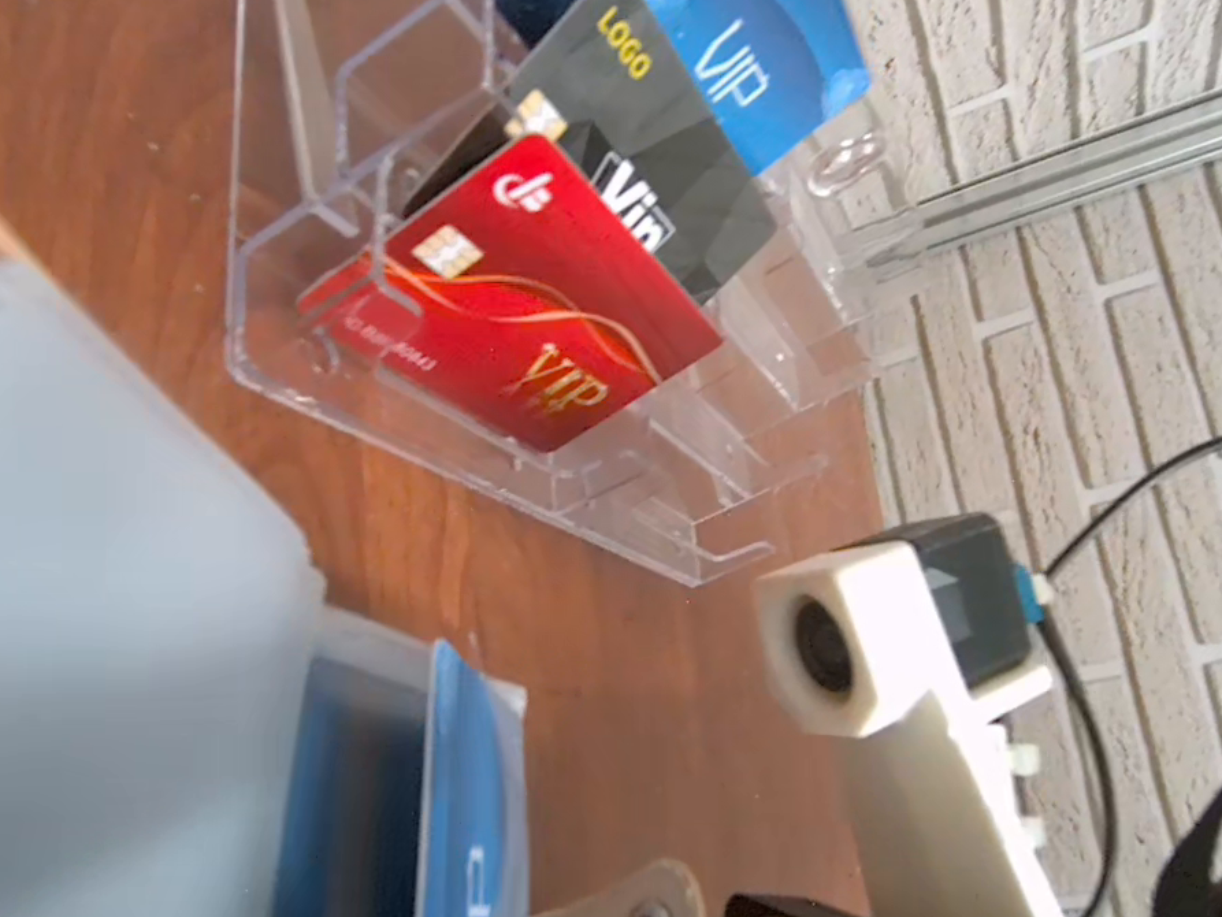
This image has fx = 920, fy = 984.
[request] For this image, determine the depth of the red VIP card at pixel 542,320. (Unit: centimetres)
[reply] Roughly 19.3 cm.
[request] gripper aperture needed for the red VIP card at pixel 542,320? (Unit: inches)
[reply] That'd be about 2.1 in.
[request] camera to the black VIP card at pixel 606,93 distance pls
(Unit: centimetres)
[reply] Maybe 17.8 cm.
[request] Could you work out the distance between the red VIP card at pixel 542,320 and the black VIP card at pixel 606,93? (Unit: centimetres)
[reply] About 4.4 cm, straight-line.
